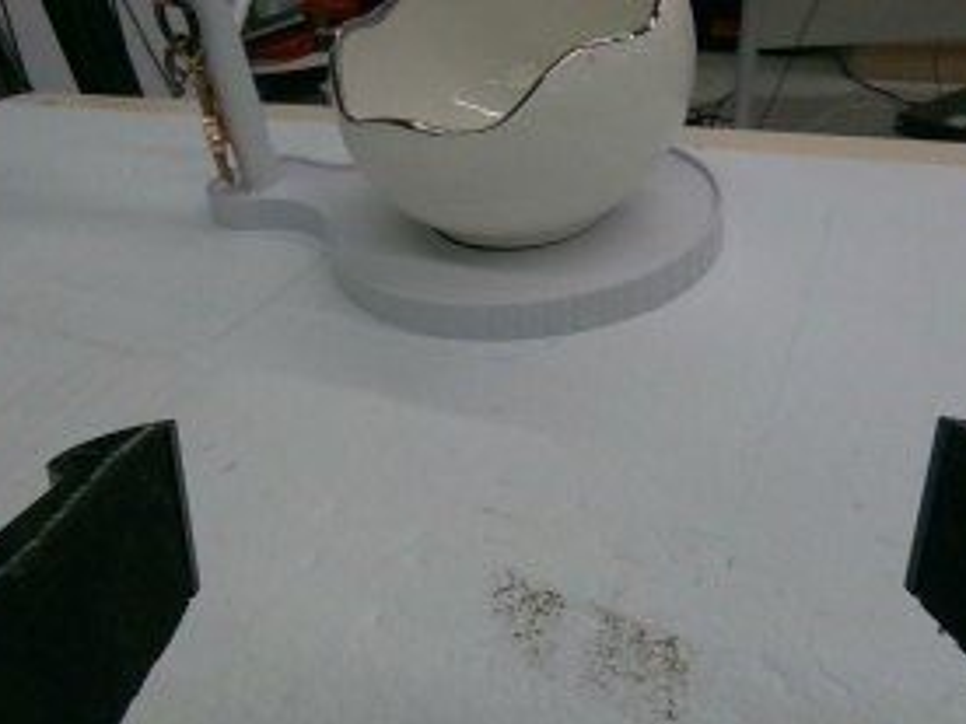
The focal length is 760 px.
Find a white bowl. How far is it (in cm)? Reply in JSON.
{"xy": [470, 82], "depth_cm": 33.0}
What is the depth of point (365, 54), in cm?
30.2
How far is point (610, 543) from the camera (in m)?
0.197
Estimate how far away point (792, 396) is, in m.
0.232
